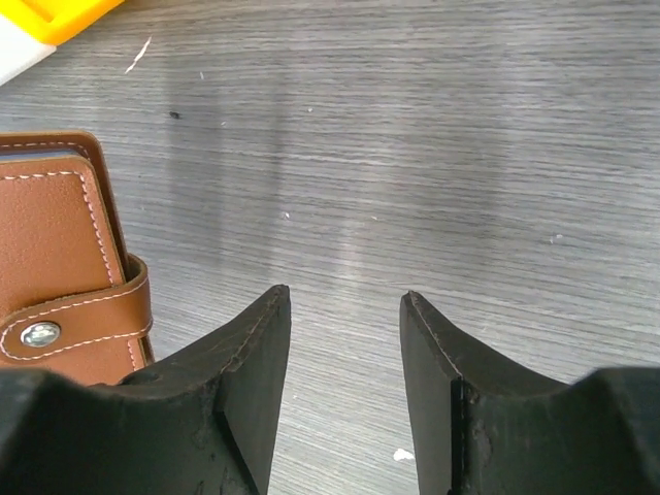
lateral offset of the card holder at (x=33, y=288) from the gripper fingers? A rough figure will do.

I'd say 9cm left.

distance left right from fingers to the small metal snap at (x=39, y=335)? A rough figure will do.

Roughly 9cm left.

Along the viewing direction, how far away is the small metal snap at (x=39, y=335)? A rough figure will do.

13cm, roughly.

